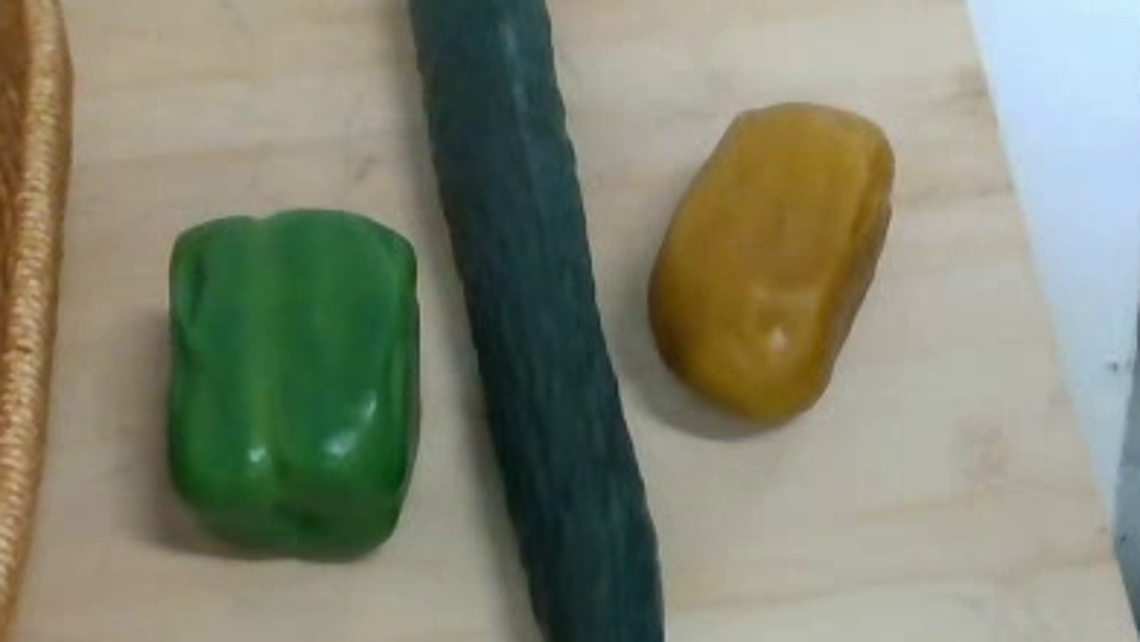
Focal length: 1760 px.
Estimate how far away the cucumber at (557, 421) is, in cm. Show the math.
Actual size: about 3.6 cm
Opposite edges: (490, 435), (619, 410)
Size in pixels = sqrt((619 - 490)^2 + (435 - 410)^2) = 131 px
Distance from the camera = focal length * actual size / size in pixels = 1760 * 3.6 / 131 = 48.4 cm
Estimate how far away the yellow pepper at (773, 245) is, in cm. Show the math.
Actual size: about 8.7 cm
Opposite edges: (711, 401), (828, 108)
Size in pixels = sqrt((828 - 711)^2 + (401 - 108)^2) = 315 px
Distance from the camera = focal length * actual size / size in pixels = 1760 * 8.7 / 315 = 48.6 cm
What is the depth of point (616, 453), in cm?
45.7
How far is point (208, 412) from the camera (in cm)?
43.4
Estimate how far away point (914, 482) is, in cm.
48.6
